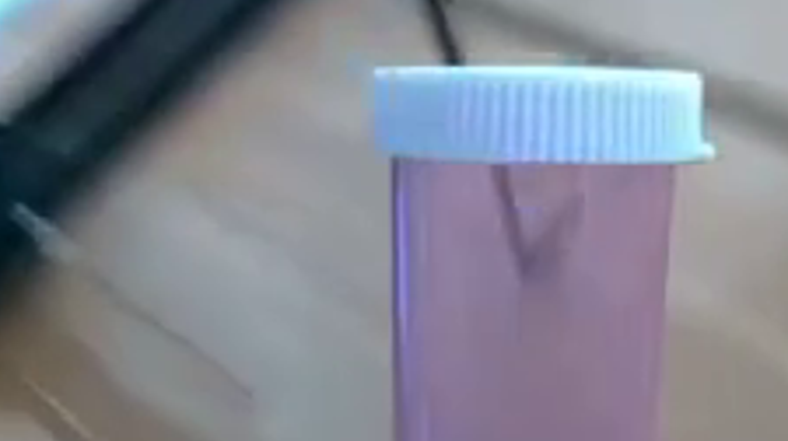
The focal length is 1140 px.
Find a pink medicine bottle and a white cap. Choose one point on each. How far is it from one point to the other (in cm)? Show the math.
Pink medicine bottle: at (541, 152), depth: about 8.7 cm
White cap: at (453, 113), depth: about 8.8 cm
Offset in the image plane: about 0.7 cm
Depth offset = 8.8 - 8.7 = 0.1 cm
Total distance = sqrt(offset in the image plane^2 + depth offset^2) = sqrt(0.7^2 + 0.1^2) = 0.7 cm
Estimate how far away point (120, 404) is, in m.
0.476
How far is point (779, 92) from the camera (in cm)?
26.4
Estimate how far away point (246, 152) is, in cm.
53.6
